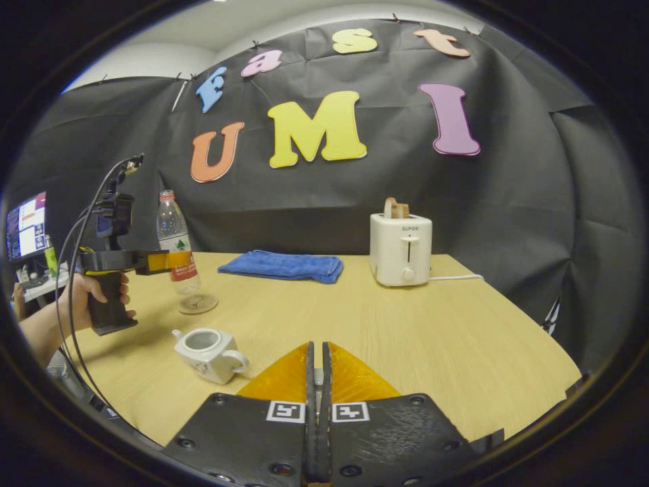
(1) From where this photo was taken, how far away is the spot at pixel x=494, y=276?
Solution: 524 millimetres
(2) How far does the spot at pixel x=483, y=204 lie from the point of view of this shot?
Solution: 507 millimetres
(3) Find the real distance, not the image one, between the spot at pixel x=392, y=260 and the spot at pixel x=494, y=276.
Solution: 420 millimetres
(4) The spot at pixel x=392, y=260 closer than 190 millimetres to the lens? Reply YES or NO.
Solution: NO
(5) How far back from the lens is the spot at pixel x=227, y=157?
Solution: 800 millimetres
(6) How far from the camera would you say the spot at pixel x=403, y=247 is?
Solution: 422 millimetres
